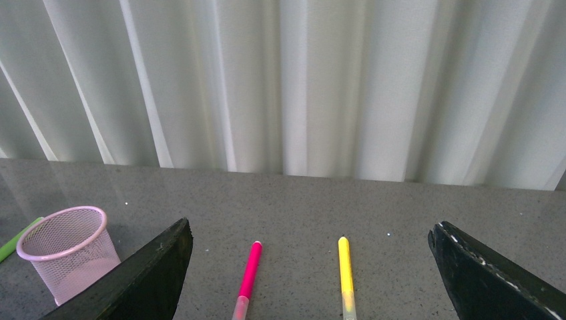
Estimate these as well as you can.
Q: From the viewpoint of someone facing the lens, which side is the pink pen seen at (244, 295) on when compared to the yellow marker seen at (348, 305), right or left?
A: right
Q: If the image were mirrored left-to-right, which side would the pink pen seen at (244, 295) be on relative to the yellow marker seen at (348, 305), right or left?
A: right
